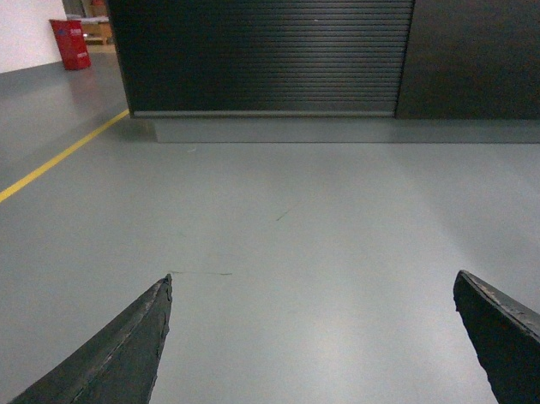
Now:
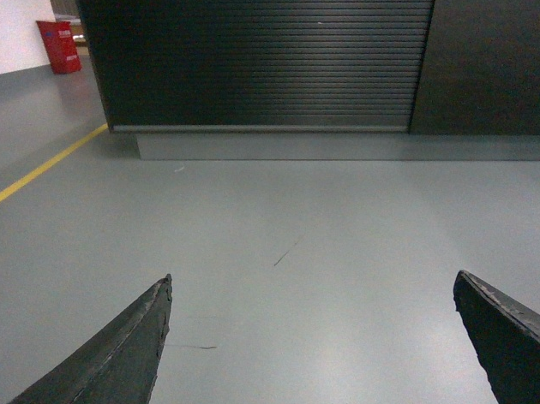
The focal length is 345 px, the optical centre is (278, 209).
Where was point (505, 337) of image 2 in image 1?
on the gripper
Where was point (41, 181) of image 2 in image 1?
[70, 160]
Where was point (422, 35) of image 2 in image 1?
[404, 31]
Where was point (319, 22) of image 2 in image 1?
[315, 20]
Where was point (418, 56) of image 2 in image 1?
[402, 49]
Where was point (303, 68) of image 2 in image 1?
[301, 59]
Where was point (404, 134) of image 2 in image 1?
[391, 119]
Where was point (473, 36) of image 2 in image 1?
[449, 31]
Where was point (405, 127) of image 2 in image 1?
[391, 112]
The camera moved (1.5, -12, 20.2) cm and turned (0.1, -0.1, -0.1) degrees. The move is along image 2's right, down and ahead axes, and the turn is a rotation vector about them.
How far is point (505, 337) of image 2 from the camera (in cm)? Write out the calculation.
Match in image 1: it moves with the camera, so can't triangulate
Depth by eye: about 7.9 cm
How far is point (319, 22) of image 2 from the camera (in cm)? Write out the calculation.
Match in image 1: (315, 20)
Lens distortion: small
With the camera's turn undone = (315, 20) rotated by (-0.1, 0.1, 0.1) degrees = (316, 21)
Shift in x = 316 - 319 = -3 px, too small to triangulate
Depth by eye: about 132.3 cm
